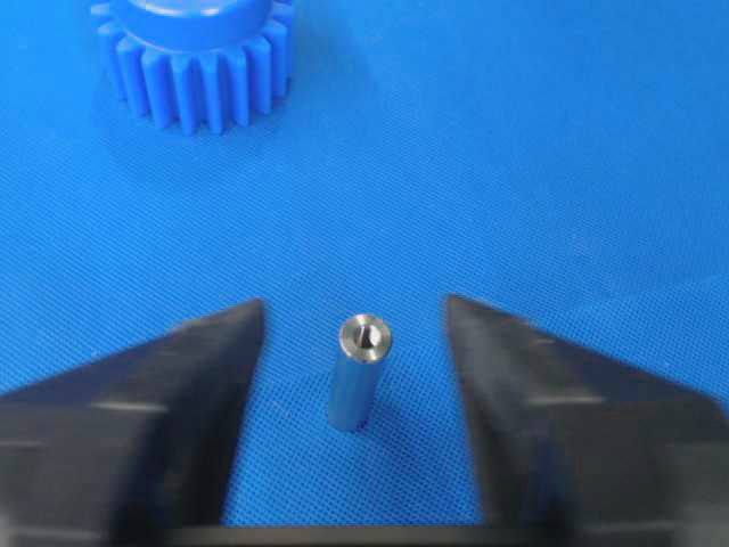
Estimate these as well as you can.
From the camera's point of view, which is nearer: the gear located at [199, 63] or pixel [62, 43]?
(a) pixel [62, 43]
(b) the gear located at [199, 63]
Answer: (b)
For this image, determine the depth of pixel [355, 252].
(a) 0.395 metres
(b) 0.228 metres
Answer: (b)
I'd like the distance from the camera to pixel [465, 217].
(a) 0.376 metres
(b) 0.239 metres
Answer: (b)
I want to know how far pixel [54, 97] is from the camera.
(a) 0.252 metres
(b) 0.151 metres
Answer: (a)
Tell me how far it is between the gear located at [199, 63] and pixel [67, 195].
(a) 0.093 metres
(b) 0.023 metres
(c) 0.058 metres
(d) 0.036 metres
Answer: (c)
